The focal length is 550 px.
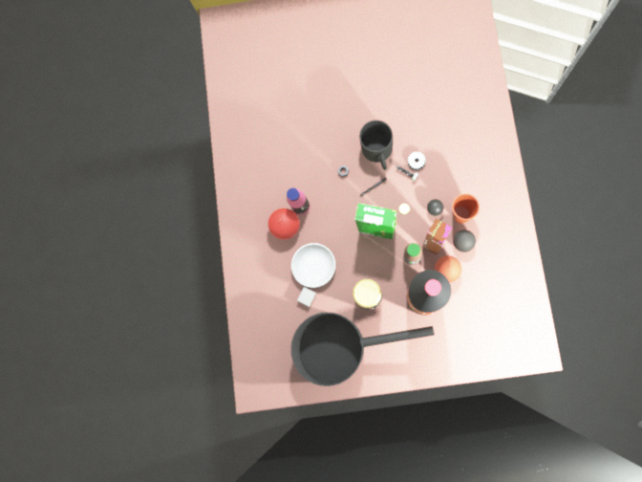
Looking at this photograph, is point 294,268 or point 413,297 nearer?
point 413,297

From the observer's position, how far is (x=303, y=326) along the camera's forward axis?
1.33 metres

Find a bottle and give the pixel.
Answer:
[297,201]

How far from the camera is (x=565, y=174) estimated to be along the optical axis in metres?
2.29

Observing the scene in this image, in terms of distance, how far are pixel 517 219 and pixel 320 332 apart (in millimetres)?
576

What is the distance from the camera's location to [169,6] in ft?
8.72

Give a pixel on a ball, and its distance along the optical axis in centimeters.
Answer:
(435, 208), 134.7 centimeters

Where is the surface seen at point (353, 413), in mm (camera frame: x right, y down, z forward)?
(129, 692, 2185)

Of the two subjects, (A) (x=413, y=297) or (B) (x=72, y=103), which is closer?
(A) (x=413, y=297)

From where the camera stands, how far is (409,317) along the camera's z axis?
135.3 cm

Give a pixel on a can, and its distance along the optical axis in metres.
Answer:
[367, 294], 1.254 metres

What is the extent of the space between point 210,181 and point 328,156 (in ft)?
3.79

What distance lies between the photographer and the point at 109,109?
260.5 centimetres

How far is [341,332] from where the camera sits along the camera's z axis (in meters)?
1.36

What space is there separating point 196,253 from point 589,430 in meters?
1.79

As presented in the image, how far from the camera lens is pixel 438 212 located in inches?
53.29

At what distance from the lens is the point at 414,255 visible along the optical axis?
125.6cm

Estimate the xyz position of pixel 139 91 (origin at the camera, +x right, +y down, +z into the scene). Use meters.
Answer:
(-0.841, -0.694, 2.602)

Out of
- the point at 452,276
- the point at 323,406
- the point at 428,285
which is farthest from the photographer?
the point at 323,406

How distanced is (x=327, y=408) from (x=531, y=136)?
146.3 centimetres

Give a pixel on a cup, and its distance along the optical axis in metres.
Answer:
(464, 208), 1.376 metres
